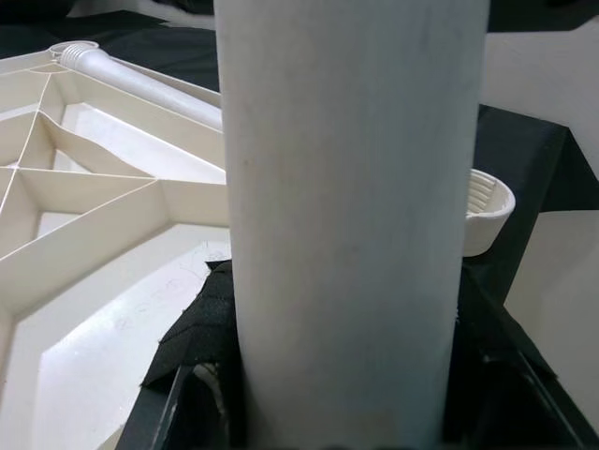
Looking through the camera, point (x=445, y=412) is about 6.5 centimetres away.
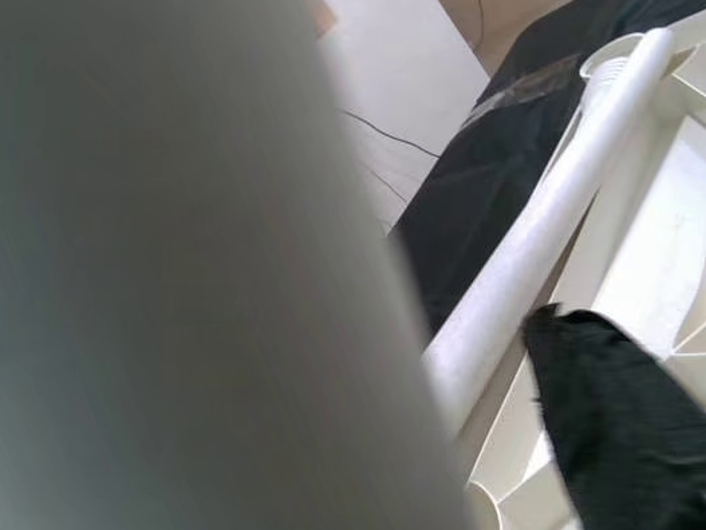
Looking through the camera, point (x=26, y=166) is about 5.6 centimetres away.
